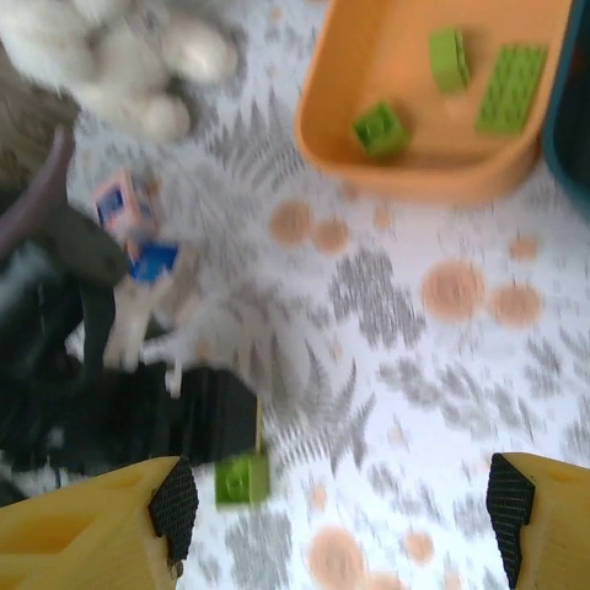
So the gripper's too far from the long green brick @ <511, 89> — which way should it move in the image, up or down?
Answer:
up
Should the gripper move right or left so that it ends up closer to the long green brick @ <511, 89>?
Answer:
right
